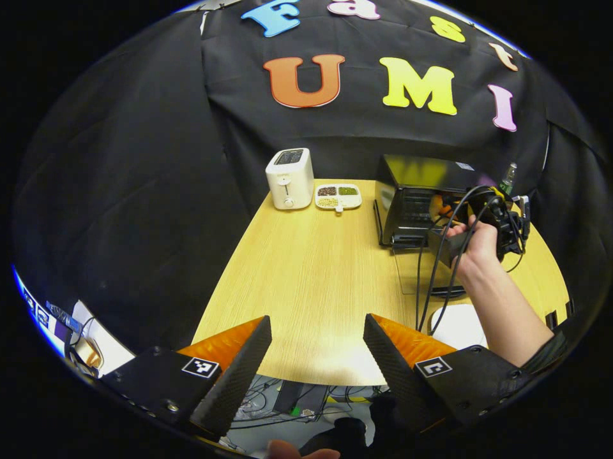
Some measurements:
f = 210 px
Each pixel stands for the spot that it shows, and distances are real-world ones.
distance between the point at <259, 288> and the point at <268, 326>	281 mm
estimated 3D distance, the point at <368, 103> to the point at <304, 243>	664 mm
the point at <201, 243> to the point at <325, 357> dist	674 mm
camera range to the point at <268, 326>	140 mm
